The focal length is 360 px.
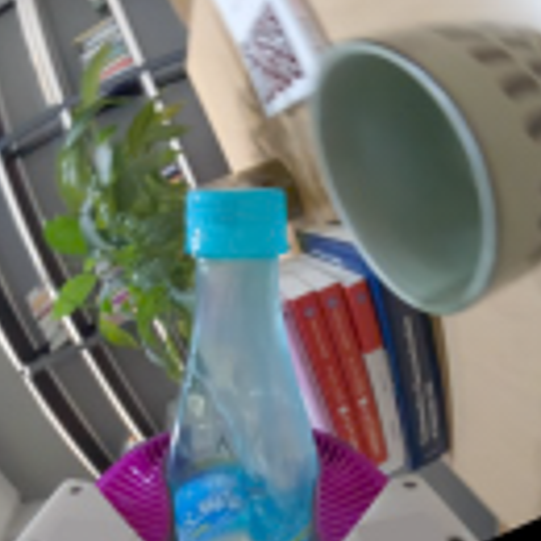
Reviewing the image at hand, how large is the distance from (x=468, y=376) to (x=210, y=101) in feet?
2.418

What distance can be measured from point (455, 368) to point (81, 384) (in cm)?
215.0

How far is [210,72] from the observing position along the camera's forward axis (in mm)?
621

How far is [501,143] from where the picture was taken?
0.070m

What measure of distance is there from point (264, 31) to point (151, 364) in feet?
6.485

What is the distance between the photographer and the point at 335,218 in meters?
0.408

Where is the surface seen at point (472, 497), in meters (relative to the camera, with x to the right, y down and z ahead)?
(1.287, 1.348, 1.621)

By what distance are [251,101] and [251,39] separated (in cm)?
16.7

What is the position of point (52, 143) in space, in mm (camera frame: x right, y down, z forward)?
(-1161, -710, 1627)

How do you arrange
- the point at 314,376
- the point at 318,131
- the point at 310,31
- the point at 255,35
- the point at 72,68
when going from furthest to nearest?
the point at 72,68 → the point at 255,35 → the point at 314,376 → the point at 310,31 → the point at 318,131

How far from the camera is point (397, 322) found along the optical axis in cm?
27.2

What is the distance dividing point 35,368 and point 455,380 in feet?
6.311

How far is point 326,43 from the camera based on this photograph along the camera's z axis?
0.238m

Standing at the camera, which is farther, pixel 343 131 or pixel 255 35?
pixel 255 35

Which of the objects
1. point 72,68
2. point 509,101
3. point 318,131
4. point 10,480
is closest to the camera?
point 509,101

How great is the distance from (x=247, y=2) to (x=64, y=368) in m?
2.140

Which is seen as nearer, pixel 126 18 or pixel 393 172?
pixel 393 172

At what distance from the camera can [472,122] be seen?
0.231ft

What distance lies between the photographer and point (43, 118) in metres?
1.297

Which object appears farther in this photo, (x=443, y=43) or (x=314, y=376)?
(x=314, y=376)

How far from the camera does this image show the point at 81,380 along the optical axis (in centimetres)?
188.6

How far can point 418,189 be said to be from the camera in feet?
0.515

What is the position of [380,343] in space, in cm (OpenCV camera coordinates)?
(9.1, 5.8, 28.4)
